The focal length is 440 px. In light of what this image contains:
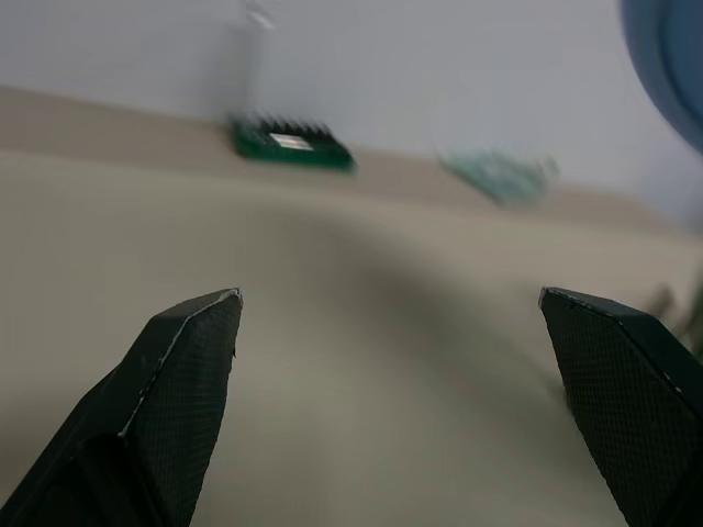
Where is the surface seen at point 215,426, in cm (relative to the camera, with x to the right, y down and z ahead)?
(-2.7, 3.1, 8.4)

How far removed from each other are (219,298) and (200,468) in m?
0.033

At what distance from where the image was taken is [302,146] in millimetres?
594

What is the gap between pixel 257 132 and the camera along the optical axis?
594 mm

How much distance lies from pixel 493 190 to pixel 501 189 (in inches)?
0.54

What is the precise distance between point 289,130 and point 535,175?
496 millimetres

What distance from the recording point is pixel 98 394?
6.1cm

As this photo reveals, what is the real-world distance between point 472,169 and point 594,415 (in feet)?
2.418

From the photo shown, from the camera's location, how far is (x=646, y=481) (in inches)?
2.58

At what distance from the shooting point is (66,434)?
57 millimetres

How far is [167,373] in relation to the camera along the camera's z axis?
64 mm

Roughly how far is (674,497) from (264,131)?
0.608 metres

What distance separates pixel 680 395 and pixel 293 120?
0.673 meters

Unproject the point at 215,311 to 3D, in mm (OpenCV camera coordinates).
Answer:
(-28, 9, 86)

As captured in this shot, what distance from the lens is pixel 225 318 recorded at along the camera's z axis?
9.2 cm

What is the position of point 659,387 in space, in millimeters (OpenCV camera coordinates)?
(45, 18, 63)

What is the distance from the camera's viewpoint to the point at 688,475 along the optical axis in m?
0.060

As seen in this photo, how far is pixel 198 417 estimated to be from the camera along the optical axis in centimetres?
7.5
